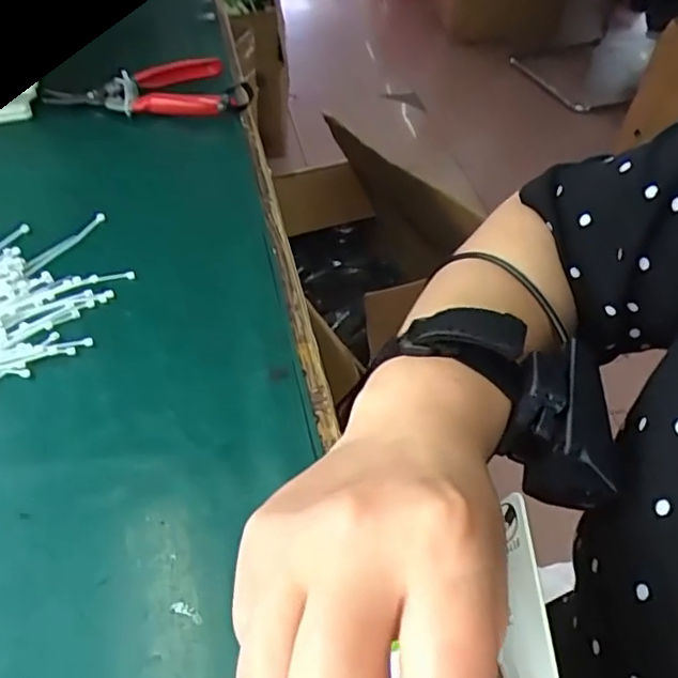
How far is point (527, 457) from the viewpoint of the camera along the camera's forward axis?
0.25m

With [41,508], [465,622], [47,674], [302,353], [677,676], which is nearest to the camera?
[465,622]

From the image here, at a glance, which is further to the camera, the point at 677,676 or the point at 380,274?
the point at 380,274

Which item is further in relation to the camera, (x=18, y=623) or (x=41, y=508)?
(x=41, y=508)

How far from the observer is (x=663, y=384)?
255 millimetres

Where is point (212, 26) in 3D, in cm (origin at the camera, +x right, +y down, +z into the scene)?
(-14.5, -35.8, 71.5)

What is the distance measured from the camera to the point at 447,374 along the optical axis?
0.786 feet

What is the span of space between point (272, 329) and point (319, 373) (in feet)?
0.15

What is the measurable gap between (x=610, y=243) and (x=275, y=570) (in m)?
0.22

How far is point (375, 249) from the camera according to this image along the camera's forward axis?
54.21 inches

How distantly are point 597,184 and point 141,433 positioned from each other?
264 mm

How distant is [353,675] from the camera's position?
0.450ft

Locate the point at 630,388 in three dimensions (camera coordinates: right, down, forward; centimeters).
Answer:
(17.0, 2.9, 36.4)

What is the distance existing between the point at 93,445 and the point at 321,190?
1107 millimetres

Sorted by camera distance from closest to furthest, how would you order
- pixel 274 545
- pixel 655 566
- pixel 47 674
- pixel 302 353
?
1. pixel 274 545
2. pixel 655 566
3. pixel 47 674
4. pixel 302 353

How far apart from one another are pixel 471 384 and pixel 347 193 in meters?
1.19

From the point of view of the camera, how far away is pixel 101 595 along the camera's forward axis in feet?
0.90

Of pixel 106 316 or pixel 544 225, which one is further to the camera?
pixel 106 316

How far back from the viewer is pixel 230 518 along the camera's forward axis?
0.30m

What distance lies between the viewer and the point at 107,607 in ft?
0.89

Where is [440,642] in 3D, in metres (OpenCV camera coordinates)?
(0.022, 0.066, 0.137)

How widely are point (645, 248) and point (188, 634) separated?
258mm

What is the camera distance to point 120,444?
324 mm
